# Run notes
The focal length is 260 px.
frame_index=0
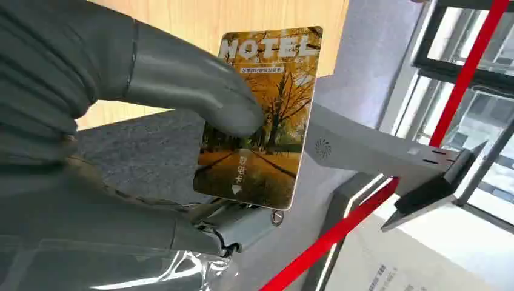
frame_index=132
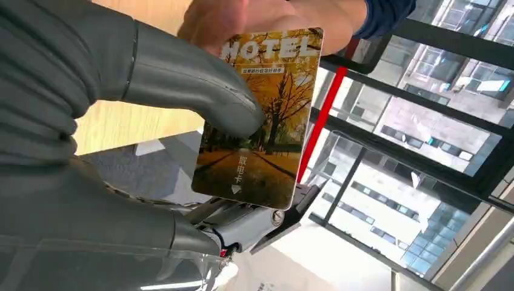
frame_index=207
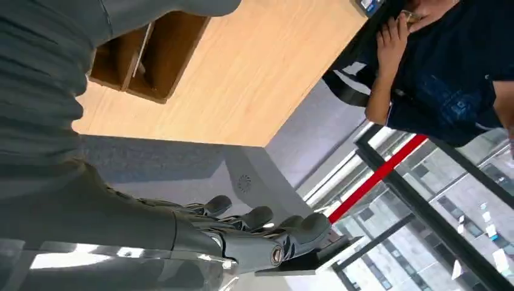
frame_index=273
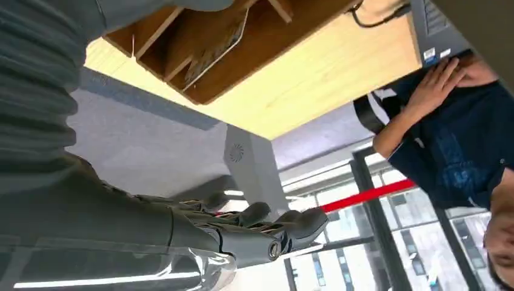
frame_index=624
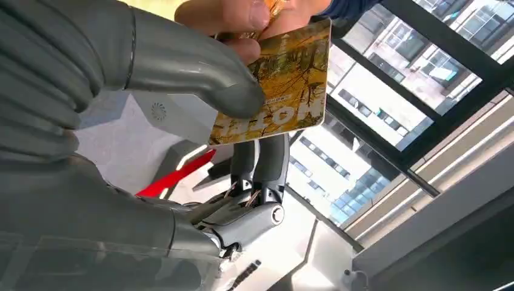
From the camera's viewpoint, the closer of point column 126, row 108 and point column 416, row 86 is point column 126, row 108.
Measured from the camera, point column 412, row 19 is 2.49 m away.
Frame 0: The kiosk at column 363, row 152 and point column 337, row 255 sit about 2.69 m from each other.
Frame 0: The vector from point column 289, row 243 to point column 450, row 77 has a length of 2.46 m.
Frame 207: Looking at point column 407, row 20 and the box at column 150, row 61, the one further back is point column 407, row 20.
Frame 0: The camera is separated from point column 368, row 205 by 0.99 m.
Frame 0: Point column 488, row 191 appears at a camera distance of 3.08 m.
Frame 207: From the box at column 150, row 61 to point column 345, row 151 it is 3.23 m.
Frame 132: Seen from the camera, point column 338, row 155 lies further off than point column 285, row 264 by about 0.81 m.
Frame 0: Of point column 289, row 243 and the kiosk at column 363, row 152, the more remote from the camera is point column 289, row 243.
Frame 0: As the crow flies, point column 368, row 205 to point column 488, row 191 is 3.14 m.
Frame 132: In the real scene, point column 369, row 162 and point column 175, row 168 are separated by 2.77 m, point to point.
